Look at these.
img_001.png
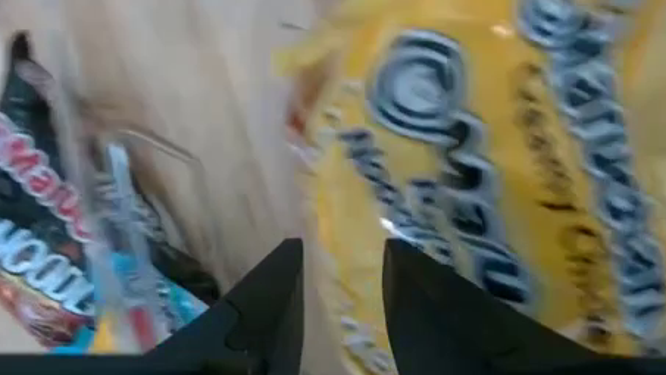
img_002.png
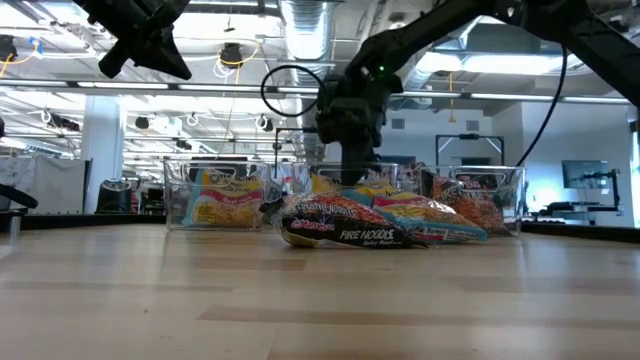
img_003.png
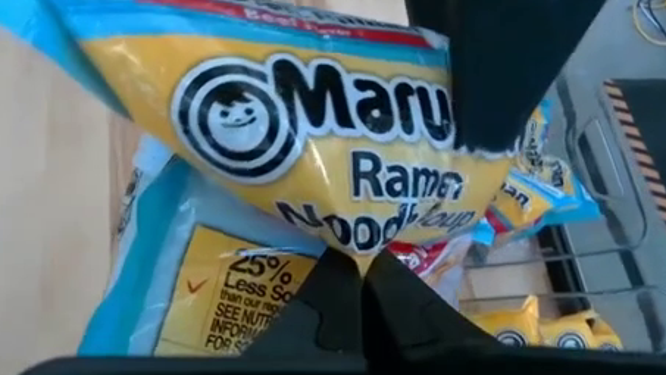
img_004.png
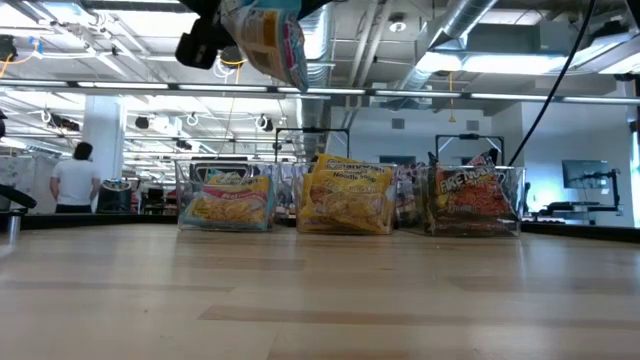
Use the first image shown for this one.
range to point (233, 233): 21 cm
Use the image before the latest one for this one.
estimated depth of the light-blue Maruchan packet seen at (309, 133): 9 cm
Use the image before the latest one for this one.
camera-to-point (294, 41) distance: 9 cm
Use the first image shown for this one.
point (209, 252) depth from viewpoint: 22 cm
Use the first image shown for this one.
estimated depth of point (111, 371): 3 cm
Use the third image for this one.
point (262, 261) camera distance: 11 cm
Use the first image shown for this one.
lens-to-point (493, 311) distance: 7 cm
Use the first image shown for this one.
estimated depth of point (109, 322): 16 cm
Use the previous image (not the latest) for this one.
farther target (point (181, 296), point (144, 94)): point (181, 296)
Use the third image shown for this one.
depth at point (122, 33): 8 cm
